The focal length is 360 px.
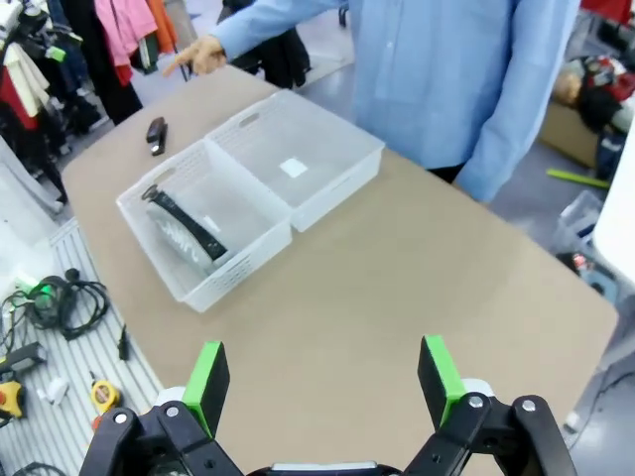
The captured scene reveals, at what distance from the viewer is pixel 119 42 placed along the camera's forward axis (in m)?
1.418

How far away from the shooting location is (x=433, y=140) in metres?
0.661

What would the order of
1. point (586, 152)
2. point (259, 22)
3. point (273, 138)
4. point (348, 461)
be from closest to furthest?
point (348, 461) → point (259, 22) → point (273, 138) → point (586, 152)

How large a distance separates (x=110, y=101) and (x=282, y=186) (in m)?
1.703

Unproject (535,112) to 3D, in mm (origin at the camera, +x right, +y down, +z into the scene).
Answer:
(358, -219, 492)

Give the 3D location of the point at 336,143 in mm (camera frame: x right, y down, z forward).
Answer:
(37, -204, 703)

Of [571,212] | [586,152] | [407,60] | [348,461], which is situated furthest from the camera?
[586,152]

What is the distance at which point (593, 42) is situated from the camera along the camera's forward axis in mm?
2346

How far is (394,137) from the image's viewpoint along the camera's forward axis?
0.721 meters

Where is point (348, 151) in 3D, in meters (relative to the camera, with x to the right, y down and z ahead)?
(0.060, -0.184, 0.688)

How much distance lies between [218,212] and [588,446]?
5.251ft

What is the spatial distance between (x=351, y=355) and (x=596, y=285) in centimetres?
99.7

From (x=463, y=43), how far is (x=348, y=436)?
61.7cm

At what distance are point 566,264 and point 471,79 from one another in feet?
2.672

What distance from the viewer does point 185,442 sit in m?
0.081

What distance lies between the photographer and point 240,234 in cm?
62.3

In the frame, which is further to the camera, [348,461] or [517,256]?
[517,256]

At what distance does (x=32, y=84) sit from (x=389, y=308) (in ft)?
6.784

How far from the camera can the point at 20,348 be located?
24.69 inches

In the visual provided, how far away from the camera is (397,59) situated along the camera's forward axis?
1.913 feet

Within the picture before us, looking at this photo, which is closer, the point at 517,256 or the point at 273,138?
the point at 517,256

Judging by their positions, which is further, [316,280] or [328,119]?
[328,119]

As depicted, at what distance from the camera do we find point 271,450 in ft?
1.385
